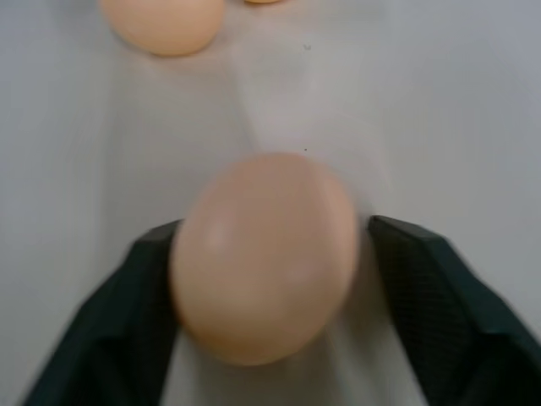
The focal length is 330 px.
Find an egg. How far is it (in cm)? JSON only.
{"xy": [265, 245], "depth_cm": 6.9}
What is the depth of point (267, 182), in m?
0.077
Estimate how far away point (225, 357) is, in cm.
7.1
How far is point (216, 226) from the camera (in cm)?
7.2
